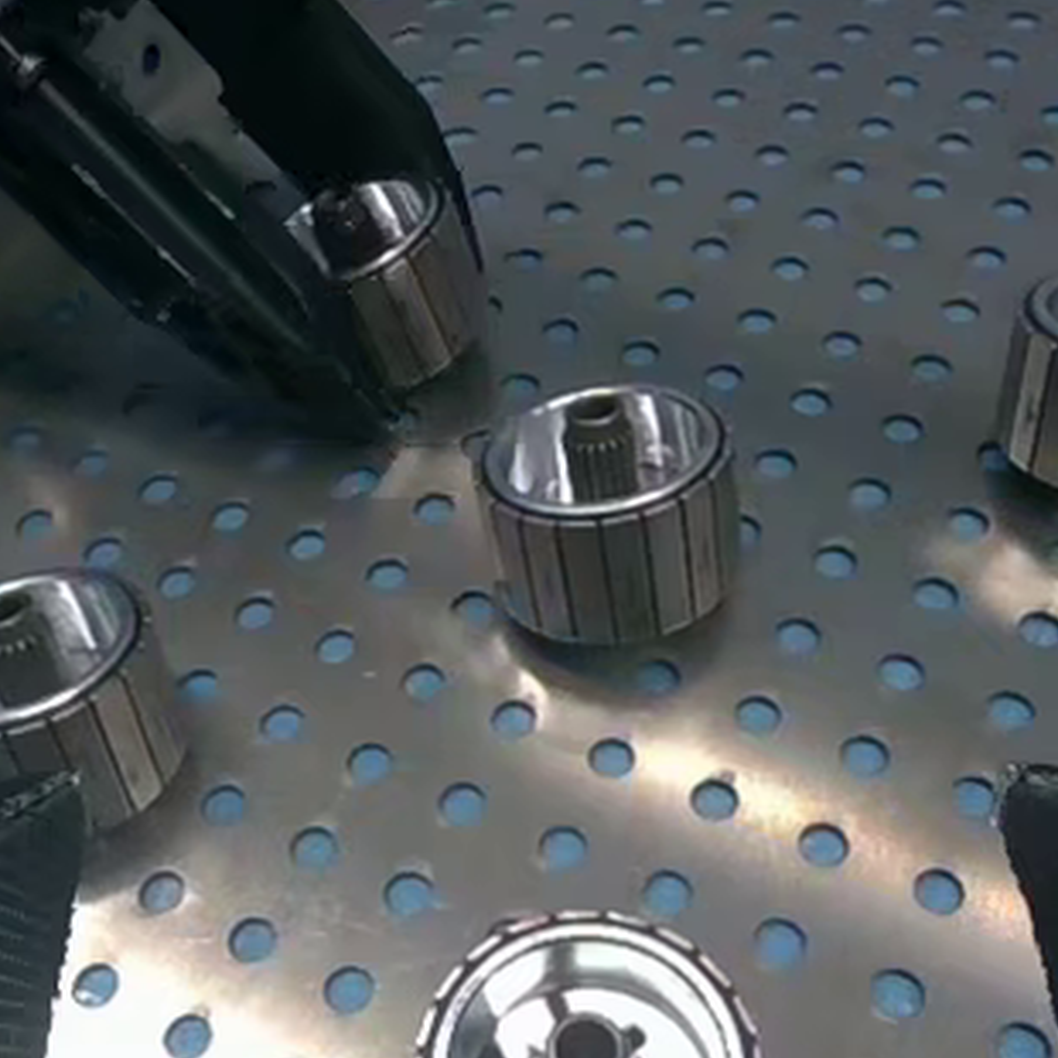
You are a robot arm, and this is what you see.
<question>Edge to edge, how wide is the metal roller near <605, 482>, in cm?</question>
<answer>3.5 centimetres.</answer>
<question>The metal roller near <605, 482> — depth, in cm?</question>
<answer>20.0 centimetres.</answer>
